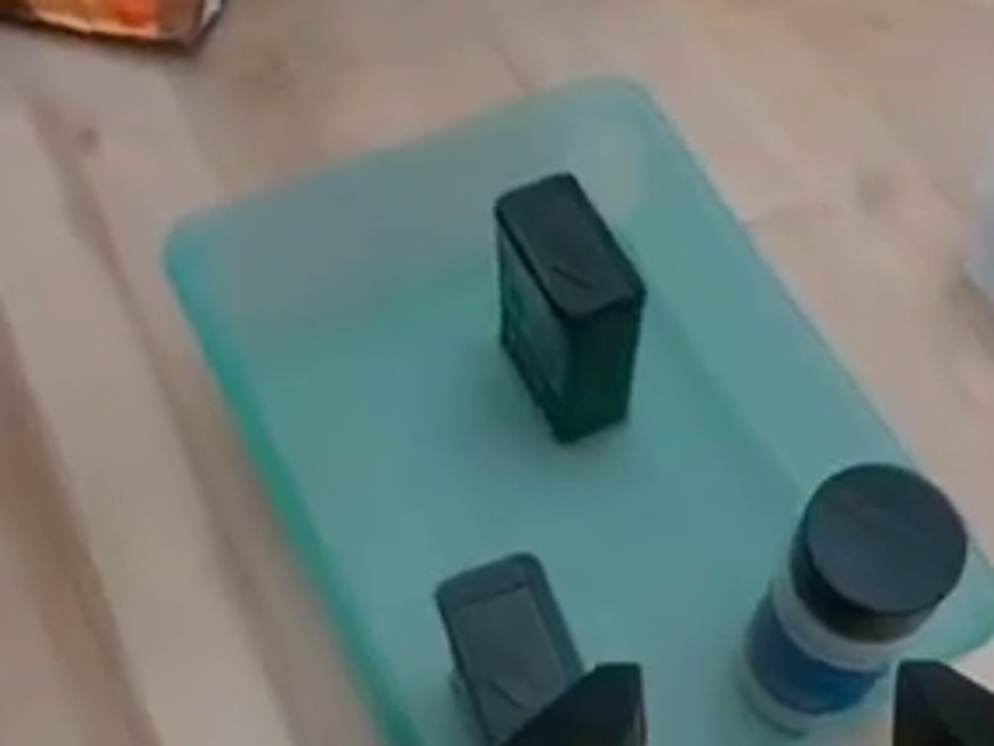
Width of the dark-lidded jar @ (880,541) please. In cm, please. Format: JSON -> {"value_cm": 3.9}
